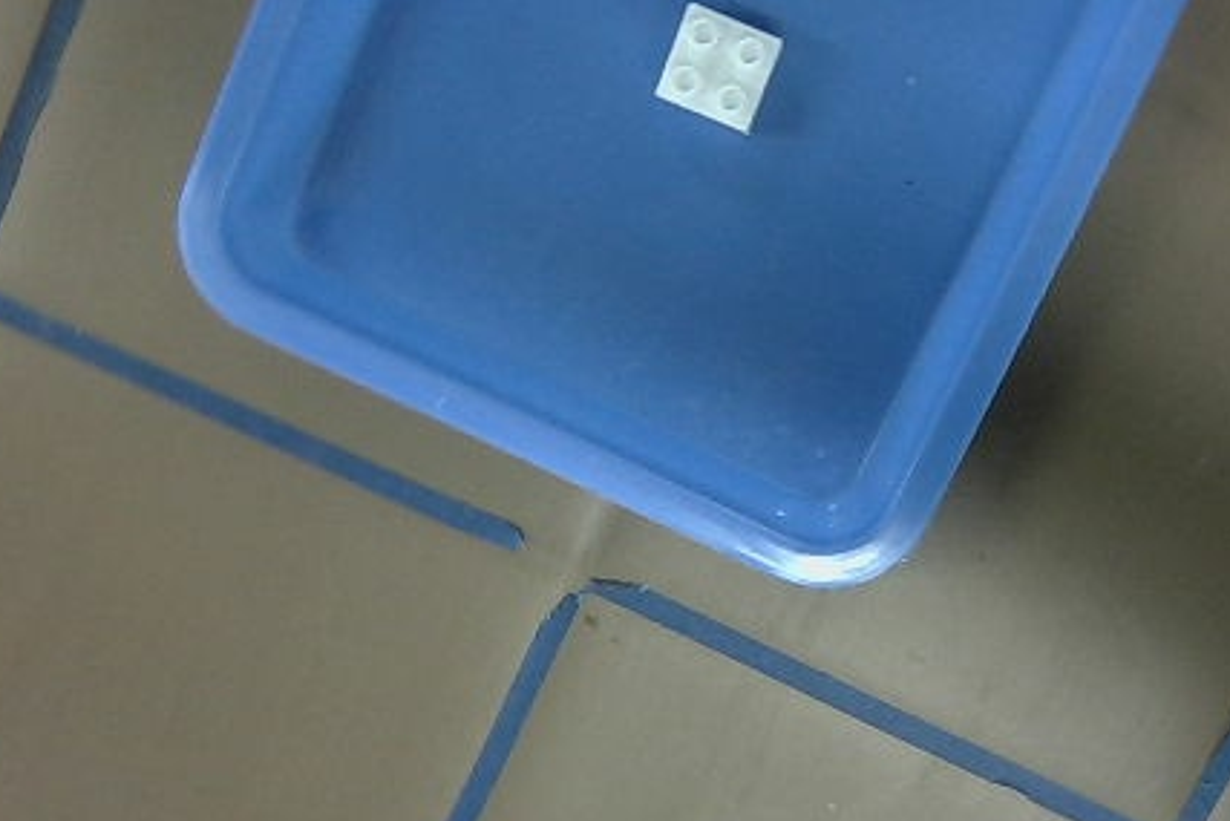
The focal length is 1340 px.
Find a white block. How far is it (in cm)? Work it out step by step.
Position in the image: (718, 64)
Edges: (672, 48), (765, 87)
Size in the image = √((765 - 672)² + (87 - 48)²) = 101 px
Actual size ≈ 3.3 cm
Distance = focal length · actual size / size in the image = 1340 · 3.3 / 101 = 43.8 cm
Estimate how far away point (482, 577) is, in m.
0.483
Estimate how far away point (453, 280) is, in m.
0.466
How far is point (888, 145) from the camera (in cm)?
45.7
